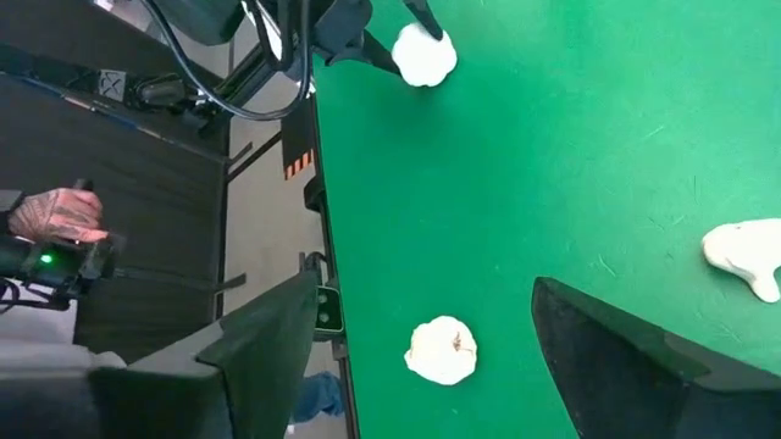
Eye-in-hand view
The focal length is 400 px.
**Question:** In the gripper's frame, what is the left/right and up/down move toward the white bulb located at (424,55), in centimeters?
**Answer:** Right by 1.9 centimeters / up by 7.2 centimeters.

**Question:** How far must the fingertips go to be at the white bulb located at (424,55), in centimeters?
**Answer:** Approx. 30.5 centimeters.

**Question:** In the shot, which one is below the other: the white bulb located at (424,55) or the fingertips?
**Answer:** The fingertips.

